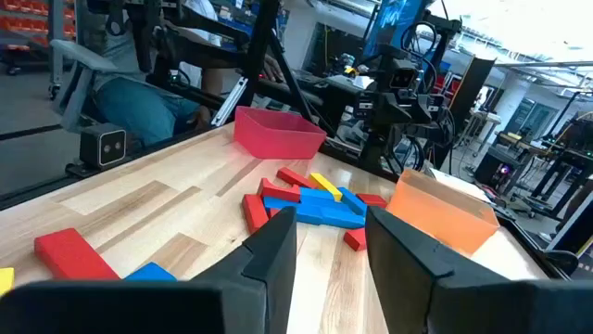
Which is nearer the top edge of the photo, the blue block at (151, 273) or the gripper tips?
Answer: the gripper tips
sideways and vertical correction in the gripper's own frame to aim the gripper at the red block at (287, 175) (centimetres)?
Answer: 3.8 centimetres to the left, then 14.5 centimetres down
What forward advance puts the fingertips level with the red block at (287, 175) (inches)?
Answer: 15.9 inches
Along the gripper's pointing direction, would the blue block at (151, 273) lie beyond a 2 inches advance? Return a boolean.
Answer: true
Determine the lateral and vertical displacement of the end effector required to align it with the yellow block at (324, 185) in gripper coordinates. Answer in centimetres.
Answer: 3.0 centimetres to the right, then 16.7 centimetres down
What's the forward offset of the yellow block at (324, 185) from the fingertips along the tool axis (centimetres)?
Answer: 41.4 centimetres
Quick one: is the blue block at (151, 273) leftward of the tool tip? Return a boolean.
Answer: true
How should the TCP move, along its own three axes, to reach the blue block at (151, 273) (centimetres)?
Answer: 13.6 centimetres to the left, then 11.2 centimetres down, then 10.4 centimetres forward
